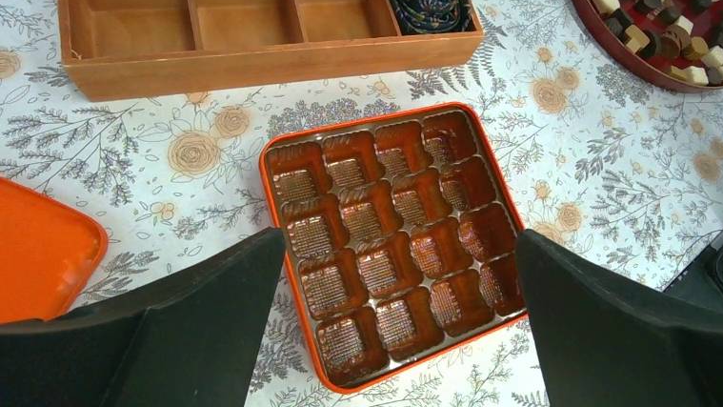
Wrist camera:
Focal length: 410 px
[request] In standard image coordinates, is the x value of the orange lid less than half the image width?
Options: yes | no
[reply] yes
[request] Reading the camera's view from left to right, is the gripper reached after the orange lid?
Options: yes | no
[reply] yes
